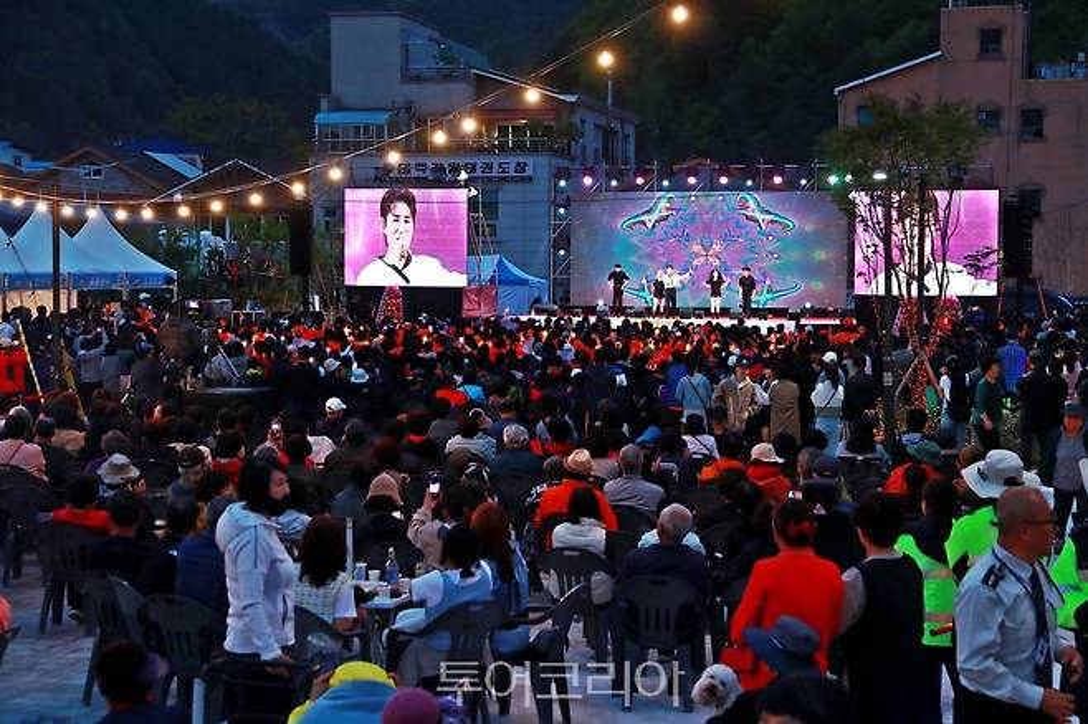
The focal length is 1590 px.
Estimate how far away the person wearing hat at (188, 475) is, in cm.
930.5
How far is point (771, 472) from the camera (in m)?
9.266
